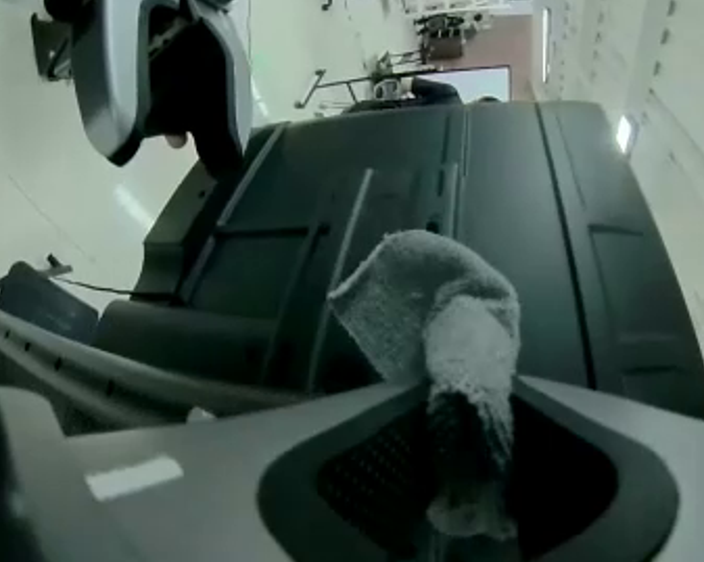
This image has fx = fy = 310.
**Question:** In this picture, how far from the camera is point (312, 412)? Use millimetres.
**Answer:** It's roughly 84 mm from the lens.

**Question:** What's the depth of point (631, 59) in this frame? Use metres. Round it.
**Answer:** That's 1.36 m.

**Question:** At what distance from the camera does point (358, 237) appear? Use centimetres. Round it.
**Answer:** 25 cm or so.

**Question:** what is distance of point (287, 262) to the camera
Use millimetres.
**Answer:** About 394 mm from the camera.

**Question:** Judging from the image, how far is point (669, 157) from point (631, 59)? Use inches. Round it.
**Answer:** 35 in

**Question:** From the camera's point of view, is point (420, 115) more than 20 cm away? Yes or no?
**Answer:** yes

